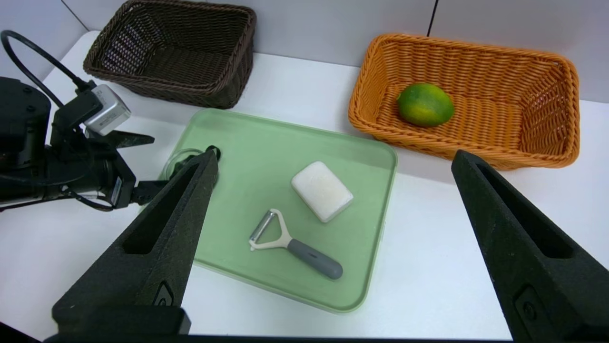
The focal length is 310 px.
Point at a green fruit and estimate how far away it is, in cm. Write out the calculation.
Position in the image: (425, 104)
Endpoints: (397, 105), (453, 105)
Size in the image = 453 - 397 = 56 px
True size ≈ 8.1 cm
Distance = focal length · true size / size in the image = 310 · 8.1 / 56 = 44.8 cm
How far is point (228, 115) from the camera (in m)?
0.581
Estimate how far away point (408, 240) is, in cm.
44.2
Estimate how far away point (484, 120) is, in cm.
50.1
